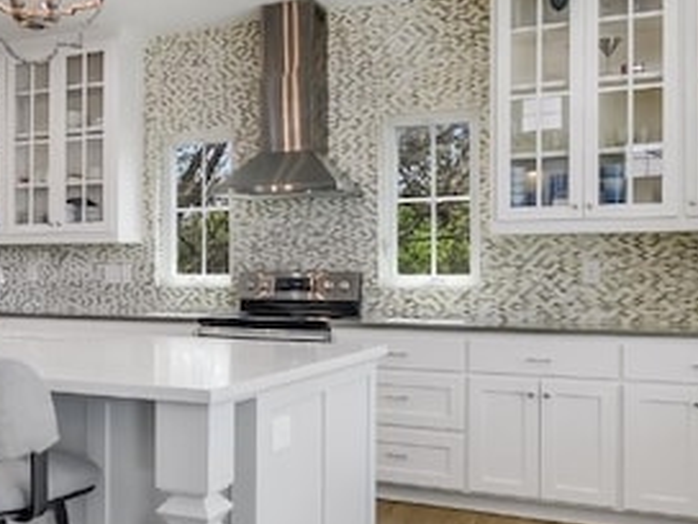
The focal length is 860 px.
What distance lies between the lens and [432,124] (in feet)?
16.5

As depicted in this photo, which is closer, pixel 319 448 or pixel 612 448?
pixel 319 448

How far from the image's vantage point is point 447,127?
5018mm

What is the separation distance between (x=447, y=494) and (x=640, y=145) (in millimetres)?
1873

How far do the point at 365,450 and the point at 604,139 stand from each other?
2.23 m

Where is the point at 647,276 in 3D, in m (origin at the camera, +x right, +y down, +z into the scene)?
(1.41, 0.07, 4.66)

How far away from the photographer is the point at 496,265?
4.86m

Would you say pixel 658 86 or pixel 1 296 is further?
pixel 1 296

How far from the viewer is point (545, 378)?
4.22 m

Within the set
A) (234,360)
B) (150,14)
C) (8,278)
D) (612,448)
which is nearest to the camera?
(234,360)

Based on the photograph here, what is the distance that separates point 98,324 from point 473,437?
2106 mm

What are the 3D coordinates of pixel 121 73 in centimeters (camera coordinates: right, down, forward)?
(-140, -117, 517)

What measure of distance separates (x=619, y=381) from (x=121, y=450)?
268 centimetres

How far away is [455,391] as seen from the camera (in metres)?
4.31

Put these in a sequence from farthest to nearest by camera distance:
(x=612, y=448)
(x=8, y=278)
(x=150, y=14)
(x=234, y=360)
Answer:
1. (x=8, y=278)
2. (x=150, y=14)
3. (x=612, y=448)
4. (x=234, y=360)

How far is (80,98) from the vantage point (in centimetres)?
529

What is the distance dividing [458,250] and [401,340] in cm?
79

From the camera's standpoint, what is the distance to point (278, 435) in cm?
208

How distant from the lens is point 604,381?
4147 millimetres

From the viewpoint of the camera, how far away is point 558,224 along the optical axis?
439cm

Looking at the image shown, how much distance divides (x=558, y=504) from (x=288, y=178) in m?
2.07

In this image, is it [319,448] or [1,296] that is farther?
[1,296]

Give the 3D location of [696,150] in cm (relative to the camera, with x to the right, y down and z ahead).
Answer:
(148, -49, 422)
